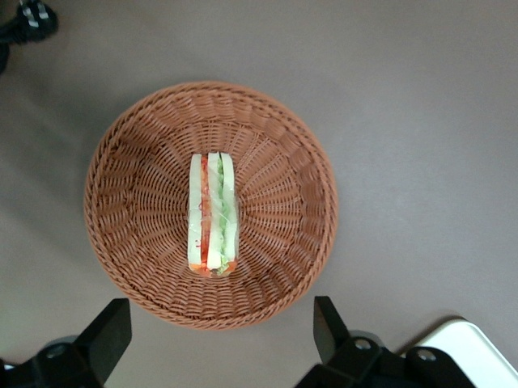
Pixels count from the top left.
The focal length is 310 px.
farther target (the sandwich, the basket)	The basket.
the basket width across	29 centimeters.
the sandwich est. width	5 centimeters.
